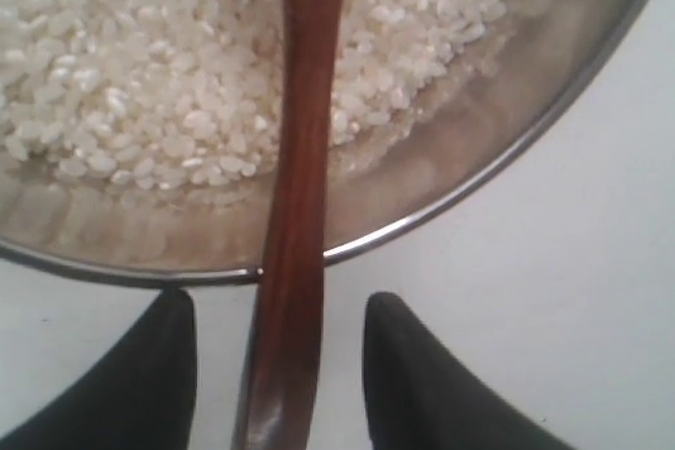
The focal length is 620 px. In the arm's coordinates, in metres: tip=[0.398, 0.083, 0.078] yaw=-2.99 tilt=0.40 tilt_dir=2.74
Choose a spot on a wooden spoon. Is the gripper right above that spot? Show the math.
Wooden spoon: at (278, 389)
Where the gripper would land: (289, 374)
Error right in the image ≈ -0.004 m
Error up in the image ≈ 0.002 m
Image right, in the arm's axes = (cos(yaw), sin(yaw)) = (cos(-2.99), sin(-2.99)) = (-0.989, -0.151)
Image up, in the arm's axes = (-sin(yaw), cos(yaw)) = (0.151, -0.989)
Move = error right × image right + error up × image up = -0.004 × (-0.989, -0.151) + 0.002 × (0.151, -0.989) = (0.004, -0.001) m
Goal = tip + move = (0.398, 0.083) + (0.004, -0.001) = (0.402, 0.082) m
Length of the move = √(0.004² + (-0.001)²) = 0.004 m
Lined up (within 0.02 m)? 0.004 < 0.02, so yes
